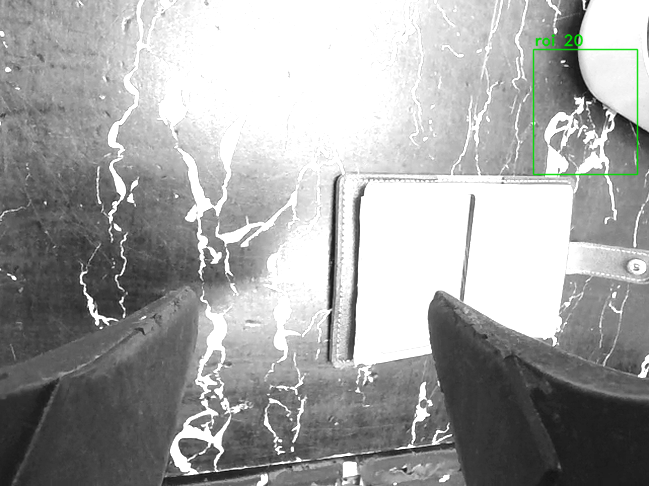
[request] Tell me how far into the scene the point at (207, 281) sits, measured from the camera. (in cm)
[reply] 20.7 centimeters.
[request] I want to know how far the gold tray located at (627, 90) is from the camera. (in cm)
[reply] 23.3 centimeters.
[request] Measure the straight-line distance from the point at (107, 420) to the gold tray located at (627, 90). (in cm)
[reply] 27.8 centimeters.
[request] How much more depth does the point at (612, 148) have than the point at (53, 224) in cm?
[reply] 10.2 centimeters.
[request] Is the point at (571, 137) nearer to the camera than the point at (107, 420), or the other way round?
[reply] The point at (107, 420).
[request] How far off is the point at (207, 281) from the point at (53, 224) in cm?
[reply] 6.9 centimeters.
